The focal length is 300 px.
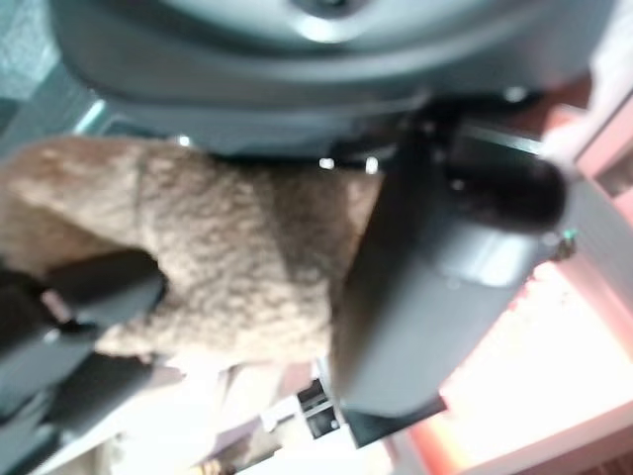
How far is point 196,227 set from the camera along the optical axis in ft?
0.33

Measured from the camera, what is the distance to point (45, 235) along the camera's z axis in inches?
3.80

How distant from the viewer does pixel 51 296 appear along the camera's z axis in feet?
0.29

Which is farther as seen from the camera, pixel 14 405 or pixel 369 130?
pixel 14 405

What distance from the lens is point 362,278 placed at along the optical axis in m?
0.07

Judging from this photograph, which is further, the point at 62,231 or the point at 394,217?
the point at 62,231

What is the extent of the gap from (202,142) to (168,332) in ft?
0.25

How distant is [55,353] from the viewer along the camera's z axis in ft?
0.30

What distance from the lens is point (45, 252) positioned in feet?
0.31

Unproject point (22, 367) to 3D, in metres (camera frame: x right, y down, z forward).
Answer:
(-0.092, 0.036, 0.087)

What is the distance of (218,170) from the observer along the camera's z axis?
98mm

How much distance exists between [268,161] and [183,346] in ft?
0.25

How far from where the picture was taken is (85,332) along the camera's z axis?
95 millimetres

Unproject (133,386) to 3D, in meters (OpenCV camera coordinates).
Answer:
(-0.105, 0.074, 0.158)

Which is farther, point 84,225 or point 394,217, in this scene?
point 84,225

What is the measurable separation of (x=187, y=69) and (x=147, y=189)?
5.8 centimetres

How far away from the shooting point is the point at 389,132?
65 mm

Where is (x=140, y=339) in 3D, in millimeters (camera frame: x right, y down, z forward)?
(-75, 36, 118)

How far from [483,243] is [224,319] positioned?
0.290ft

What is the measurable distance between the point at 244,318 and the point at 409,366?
59 mm

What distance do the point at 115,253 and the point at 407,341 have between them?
9.8 centimetres
